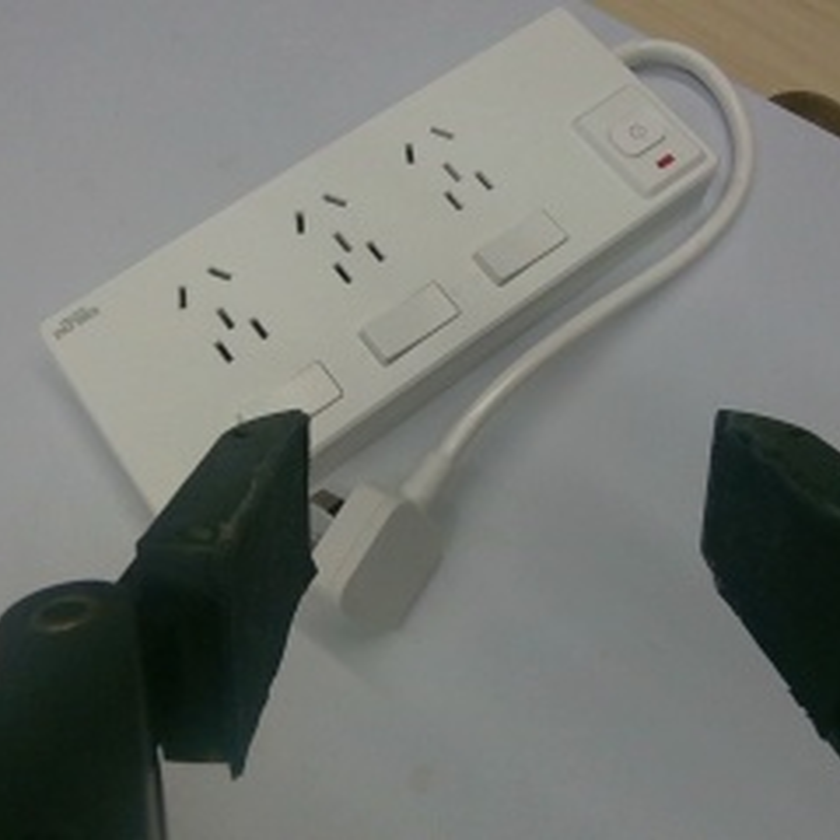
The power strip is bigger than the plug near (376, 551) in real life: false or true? True.
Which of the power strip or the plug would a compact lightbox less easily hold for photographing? The power strip.
